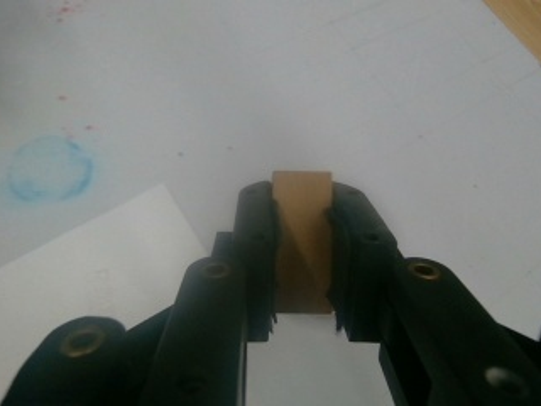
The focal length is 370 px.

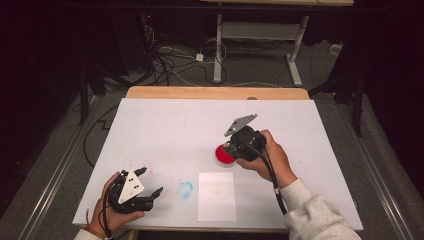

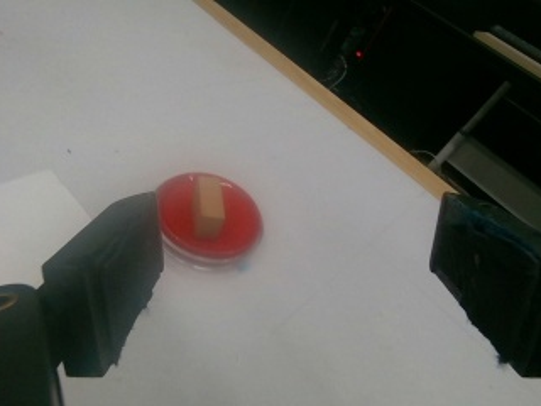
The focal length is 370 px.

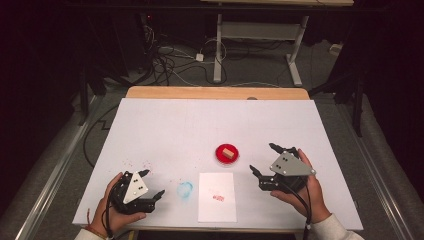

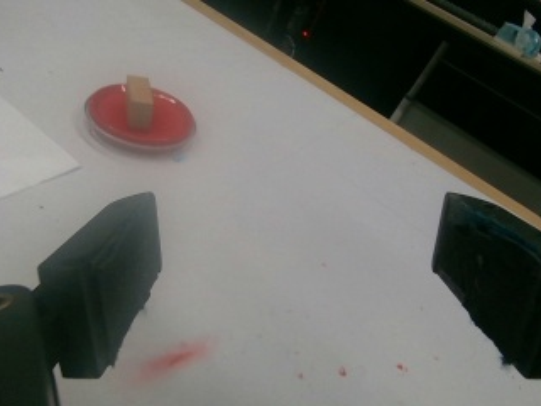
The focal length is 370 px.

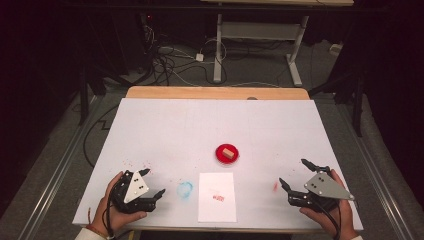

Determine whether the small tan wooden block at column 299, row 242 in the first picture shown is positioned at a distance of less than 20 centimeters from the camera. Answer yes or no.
Yes

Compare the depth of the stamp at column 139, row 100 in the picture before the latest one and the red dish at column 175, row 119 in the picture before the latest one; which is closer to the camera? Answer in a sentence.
The stamp is closer to the camera.

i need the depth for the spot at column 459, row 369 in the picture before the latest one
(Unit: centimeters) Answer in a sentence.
I'd estimate 22.4 centimeters.

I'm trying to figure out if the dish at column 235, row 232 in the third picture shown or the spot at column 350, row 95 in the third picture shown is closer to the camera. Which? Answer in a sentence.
It looks like the dish at column 235, row 232 in the third picture shown is nearer.

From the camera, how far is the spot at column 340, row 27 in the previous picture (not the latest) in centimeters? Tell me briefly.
About 183.1 centimeters from the camera.

